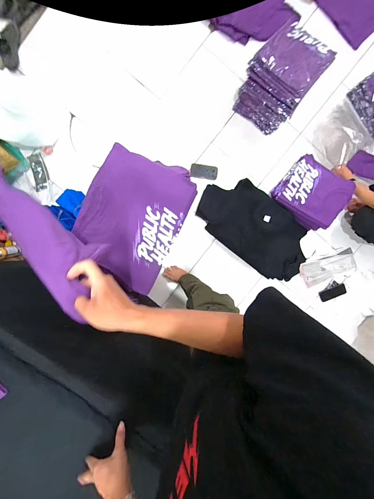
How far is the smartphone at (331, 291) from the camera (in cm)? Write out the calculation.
Edges: (319, 297), (345, 286)
Actual size across the line of sight: about 18.8 cm
Apparent size = sqrt((345 - 319)^2 + (297 - 286)^2) = 28 px
Focal length: about 210 px
Distance from the camera = focal length * actual size / apparent size = 210 * 18.8 / 28 = 141.0 cm
